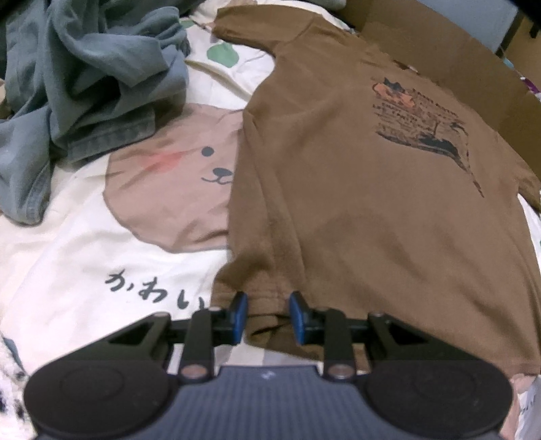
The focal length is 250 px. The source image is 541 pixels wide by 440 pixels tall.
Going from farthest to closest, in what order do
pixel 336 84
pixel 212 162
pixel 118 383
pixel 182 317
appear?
pixel 336 84 > pixel 212 162 > pixel 182 317 > pixel 118 383

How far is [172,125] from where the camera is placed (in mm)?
222

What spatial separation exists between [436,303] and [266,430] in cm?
18.5

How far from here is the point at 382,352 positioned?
6.8cm

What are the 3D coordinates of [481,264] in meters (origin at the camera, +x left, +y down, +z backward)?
(-0.208, 0.031, -0.182)

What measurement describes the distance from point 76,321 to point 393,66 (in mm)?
631

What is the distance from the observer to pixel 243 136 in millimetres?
219

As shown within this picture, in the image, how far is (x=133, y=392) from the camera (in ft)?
0.144

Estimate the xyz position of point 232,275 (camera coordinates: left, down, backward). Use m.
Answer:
(0.024, 0.026, -0.153)

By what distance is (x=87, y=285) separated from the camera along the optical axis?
0.142 metres

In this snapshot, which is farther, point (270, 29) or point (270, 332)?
point (270, 29)

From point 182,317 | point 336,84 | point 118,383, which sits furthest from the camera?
point 336,84

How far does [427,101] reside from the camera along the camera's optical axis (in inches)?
13.68

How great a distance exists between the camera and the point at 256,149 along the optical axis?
20.6 cm

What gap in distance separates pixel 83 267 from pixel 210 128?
0.168 meters

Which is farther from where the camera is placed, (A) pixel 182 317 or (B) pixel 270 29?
(B) pixel 270 29

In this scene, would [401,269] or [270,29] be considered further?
[270,29]

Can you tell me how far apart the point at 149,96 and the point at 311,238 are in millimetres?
183

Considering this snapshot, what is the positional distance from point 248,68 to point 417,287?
32.3 centimetres

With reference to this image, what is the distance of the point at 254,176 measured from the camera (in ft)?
0.631

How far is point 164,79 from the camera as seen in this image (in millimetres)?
184

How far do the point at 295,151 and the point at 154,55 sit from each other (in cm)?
15.5

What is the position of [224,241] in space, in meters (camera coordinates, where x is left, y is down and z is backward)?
(0.034, 0.006, -0.179)
